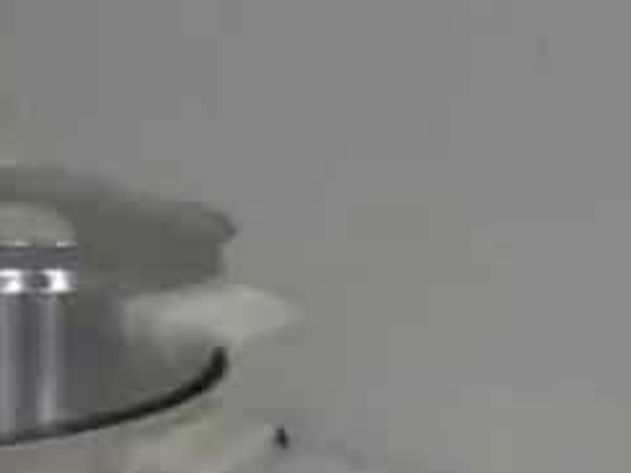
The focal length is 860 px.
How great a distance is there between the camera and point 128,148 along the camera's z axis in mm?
799

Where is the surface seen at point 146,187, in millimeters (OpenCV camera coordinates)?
(-139, -40, 794)

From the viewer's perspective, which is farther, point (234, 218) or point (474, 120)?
point (234, 218)

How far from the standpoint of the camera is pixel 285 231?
742mm

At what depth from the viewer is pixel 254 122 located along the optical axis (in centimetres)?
74.7

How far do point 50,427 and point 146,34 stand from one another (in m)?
0.50

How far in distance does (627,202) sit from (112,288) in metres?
0.41

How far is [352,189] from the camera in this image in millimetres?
715

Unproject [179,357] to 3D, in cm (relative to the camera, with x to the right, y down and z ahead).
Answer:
(-5.2, 4.9, 36.0)

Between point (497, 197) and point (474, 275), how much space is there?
6.4 centimetres

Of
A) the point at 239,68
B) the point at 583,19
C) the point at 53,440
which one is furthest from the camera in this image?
the point at 239,68

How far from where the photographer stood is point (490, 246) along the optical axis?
2.197 ft

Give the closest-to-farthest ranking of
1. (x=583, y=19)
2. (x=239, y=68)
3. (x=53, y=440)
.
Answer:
1. (x=53, y=440)
2. (x=583, y=19)
3. (x=239, y=68)

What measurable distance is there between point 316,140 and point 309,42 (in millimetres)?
77

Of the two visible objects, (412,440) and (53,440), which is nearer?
(53,440)

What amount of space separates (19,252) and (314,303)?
0.41m

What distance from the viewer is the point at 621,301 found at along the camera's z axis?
0.63 metres

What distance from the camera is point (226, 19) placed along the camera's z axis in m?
0.75

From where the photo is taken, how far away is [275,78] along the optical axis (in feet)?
2.42

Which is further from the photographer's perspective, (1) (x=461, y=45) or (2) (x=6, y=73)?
(2) (x=6, y=73)

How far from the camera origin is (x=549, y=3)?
637 millimetres

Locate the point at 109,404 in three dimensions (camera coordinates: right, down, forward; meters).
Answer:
(-0.079, 0.067, 0.361)

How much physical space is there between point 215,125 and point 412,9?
0.633 ft
